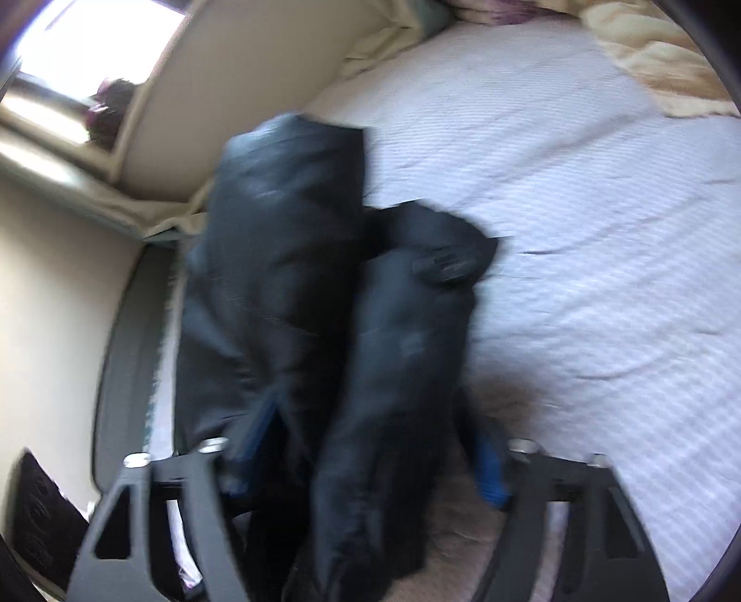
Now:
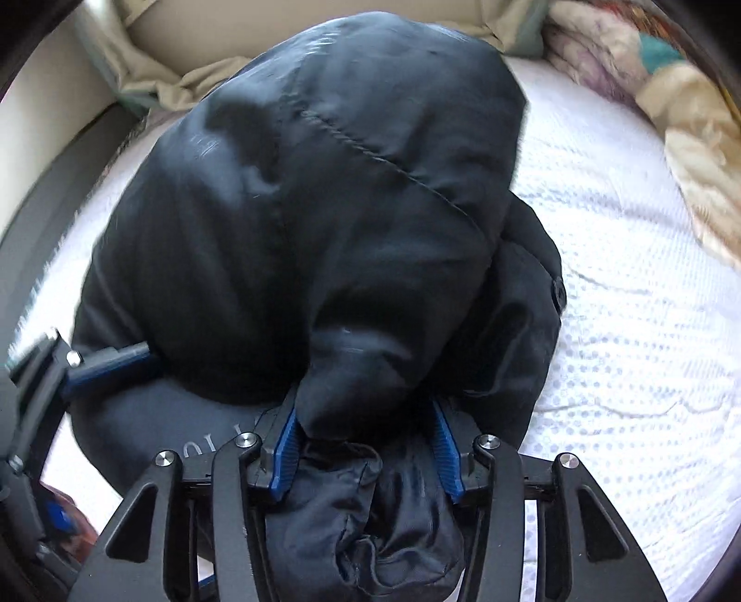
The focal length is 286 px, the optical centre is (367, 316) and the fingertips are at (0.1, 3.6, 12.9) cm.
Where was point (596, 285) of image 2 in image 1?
[559, 253]
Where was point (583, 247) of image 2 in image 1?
[534, 221]
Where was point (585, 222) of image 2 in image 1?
[533, 188]
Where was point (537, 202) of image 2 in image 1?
[478, 201]
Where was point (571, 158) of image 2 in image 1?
[505, 124]
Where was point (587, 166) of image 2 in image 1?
[521, 122]
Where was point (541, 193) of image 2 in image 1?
[482, 188]
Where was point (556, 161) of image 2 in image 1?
[490, 140]
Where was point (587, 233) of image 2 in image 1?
[536, 201]
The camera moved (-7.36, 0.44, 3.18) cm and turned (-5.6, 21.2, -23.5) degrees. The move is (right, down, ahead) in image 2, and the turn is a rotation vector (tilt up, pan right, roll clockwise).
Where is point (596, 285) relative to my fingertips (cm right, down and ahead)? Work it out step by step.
In image 1: (559, 253)
Lens distortion: too large to triangulate
Estimated depth: about 13.0 cm
Right of the camera: about 13.8 cm
Down from the camera: about -1.9 cm
Offset = (right, down, depth) - fingertips = (13.8, -1.9, 13.0) - (0.1, 3.6, 12.9) = (13.7, -5.5, 0.1) cm
Between the fingers? no
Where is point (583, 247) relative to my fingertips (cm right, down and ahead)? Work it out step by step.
In image 1: (534, 221)
Lens distortion: too large to triangulate
Estimated depth: about 13.6 cm
Right of the camera: about 13.4 cm
Down from the camera: about -4.2 cm
Offset = (right, down, depth) - fingertips = (13.4, -4.2, 13.6) - (0.1, 3.6, 12.9) = (13.3, -7.8, 0.7) cm
Between the fingers? no
